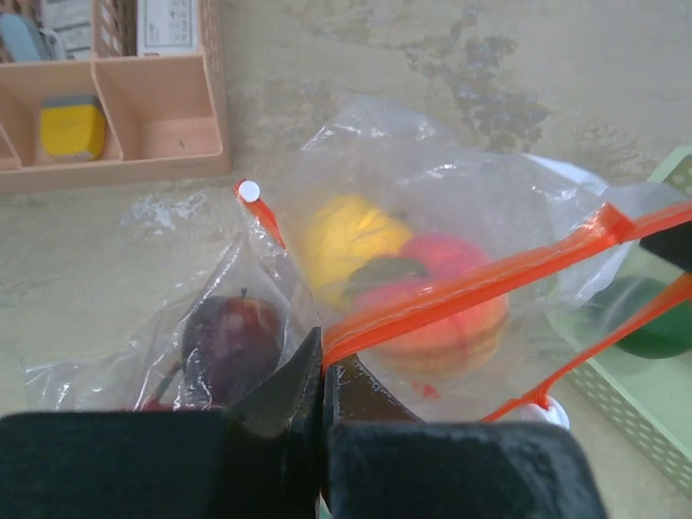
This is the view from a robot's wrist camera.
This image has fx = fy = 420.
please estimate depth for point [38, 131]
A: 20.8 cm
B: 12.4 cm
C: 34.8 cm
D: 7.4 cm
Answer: C: 34.8 cm
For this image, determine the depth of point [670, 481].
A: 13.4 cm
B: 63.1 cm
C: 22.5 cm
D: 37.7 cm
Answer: D: 37.7 cm
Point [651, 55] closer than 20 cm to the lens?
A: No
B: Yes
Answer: A: No
